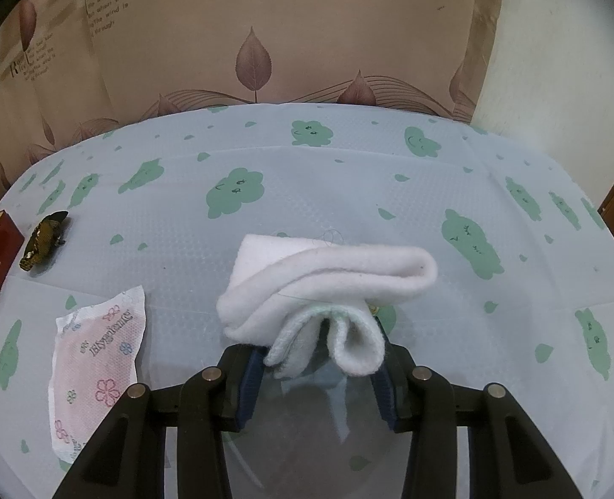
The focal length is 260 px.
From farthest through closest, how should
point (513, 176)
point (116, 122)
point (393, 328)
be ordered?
1. point (116, 122)
2. point (513, 176)
3. point (393, 328)

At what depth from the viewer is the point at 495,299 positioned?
0.432 ft

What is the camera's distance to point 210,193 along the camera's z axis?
0.655 ft

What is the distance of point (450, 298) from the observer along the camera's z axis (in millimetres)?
134

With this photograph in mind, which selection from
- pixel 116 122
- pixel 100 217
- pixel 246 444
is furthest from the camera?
pixel 116 122

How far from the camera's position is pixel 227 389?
0.07m

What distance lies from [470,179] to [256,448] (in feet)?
0.90

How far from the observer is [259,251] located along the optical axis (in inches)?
4.25

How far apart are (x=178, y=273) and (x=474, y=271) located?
0.19 m

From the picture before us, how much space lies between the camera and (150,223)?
0.589ft

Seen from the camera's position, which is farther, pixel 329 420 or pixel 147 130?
pixel 147 130

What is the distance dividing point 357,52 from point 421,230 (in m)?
0.25

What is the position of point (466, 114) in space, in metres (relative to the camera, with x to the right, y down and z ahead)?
(0.238, -0.207, 0.305)

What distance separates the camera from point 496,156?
260 millimetres

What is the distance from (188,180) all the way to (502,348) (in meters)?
0.27

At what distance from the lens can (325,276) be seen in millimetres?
76

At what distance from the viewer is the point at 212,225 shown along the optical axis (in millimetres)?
175

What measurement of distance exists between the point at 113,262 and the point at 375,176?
0.22 metres

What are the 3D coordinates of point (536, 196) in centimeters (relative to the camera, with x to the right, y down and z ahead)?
(26.3, -6.4, 21.1)

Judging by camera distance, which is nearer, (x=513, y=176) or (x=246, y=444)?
(x=246, y=444)

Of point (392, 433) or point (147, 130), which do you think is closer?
point (392, 433)

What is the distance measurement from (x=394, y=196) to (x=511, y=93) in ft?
1.05

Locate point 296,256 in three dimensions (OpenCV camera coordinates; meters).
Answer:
(-0.003, 0.002, 0.079)
